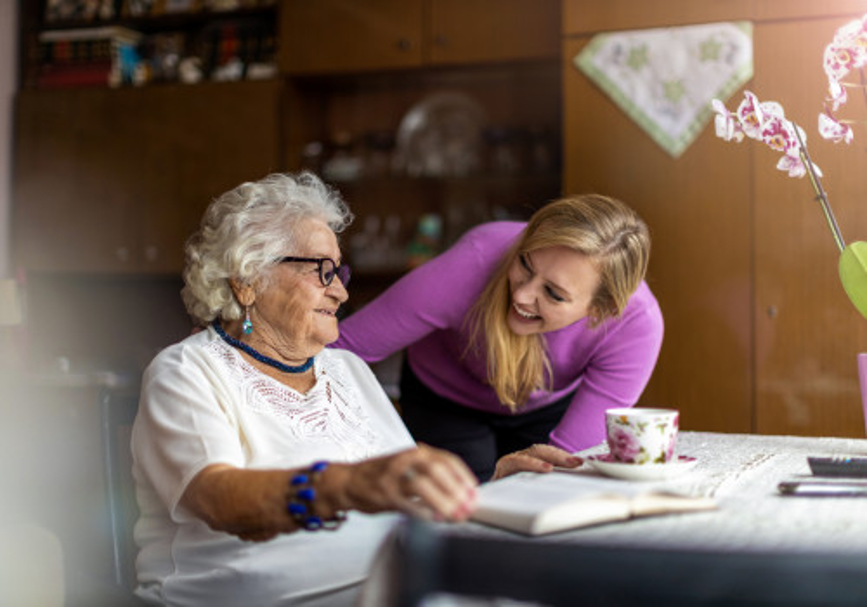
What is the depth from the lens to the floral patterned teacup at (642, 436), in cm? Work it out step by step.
Edge pixels: (606, 435), (677, 435)
Physical span across the view ~ 8.8 cm
Span in pixels = 677 - 606 = 71 px
Focal length ~ 940 px
Distance = focal length * physical span / span in pixels = 940 * 8.8 / 71 = 116.5 cm
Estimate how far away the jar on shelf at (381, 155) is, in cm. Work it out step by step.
Edge pixels: (379, 130), (379, 174)
Physical span across the view ~ 18.9 cm
Span in pixels = 174 - 130 = 44 px
Distance = focal length * physical span / span in pixels = 940 * 18.9 / 44 = 403.8 cm
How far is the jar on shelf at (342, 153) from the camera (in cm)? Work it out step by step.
Edge pixels: (342, 130), (342, 182)
Physical span across the view ~ 22.0 cm
Span in pixels = 182 - 130 = 52 px
Distance = focal length * physical span / span in pixels = 940 * 22.0 / 52 = 397.7 cm
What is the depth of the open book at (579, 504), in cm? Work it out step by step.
Edge pixels: (471, 515), (717, 504)
Physical span across the view ~ 23.7 cm
Span in pixels = sqrt((717 - 471)**2 + (515 - 504)**2) = 246 px
Distance = focal length * physical span / span in pixels = 940 * 23.7 / 246 = 90.6 cm
